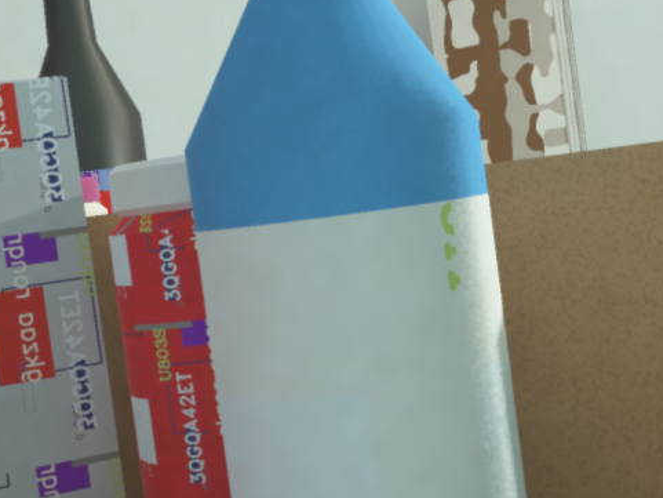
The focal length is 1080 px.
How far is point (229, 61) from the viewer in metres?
0.245

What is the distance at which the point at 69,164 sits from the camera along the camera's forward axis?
34.9cm

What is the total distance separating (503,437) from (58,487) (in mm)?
167

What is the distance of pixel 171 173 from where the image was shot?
12.00 inches

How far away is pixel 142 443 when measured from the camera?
0.322 metres

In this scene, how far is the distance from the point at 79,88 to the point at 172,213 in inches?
17.00

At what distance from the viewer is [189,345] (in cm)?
30.5

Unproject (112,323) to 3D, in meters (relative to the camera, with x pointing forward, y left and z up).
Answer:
(0.407, 0.080, -0.027)

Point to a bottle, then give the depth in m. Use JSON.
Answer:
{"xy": [350, 266], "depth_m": 0.225}

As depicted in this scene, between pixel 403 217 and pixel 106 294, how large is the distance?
20.6cm

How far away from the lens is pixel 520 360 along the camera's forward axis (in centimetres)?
32.2

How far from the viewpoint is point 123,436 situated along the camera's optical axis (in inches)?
16.15

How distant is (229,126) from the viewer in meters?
0.233

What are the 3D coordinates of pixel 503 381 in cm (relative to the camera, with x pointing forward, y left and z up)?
(24.6, -3.9, -3.0)
